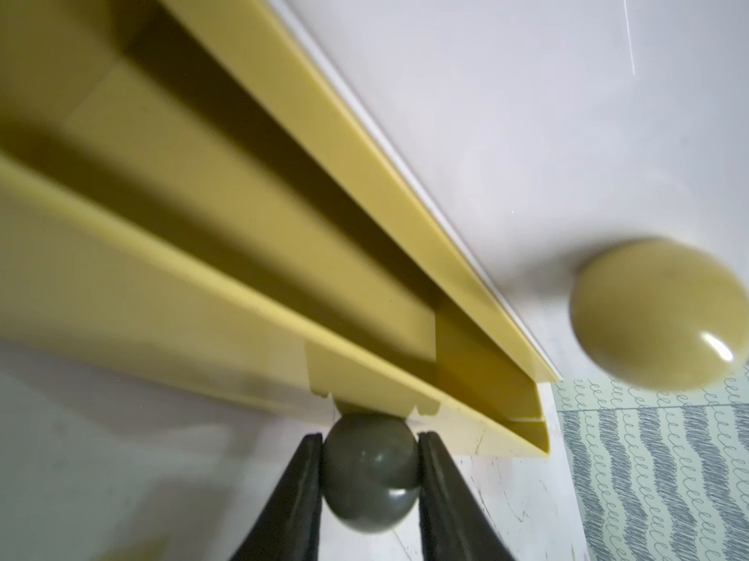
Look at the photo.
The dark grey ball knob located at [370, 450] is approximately 2.5 centimeters in width.
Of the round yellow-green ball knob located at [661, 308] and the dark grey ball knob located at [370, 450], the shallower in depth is the round yellow-green ball knob.
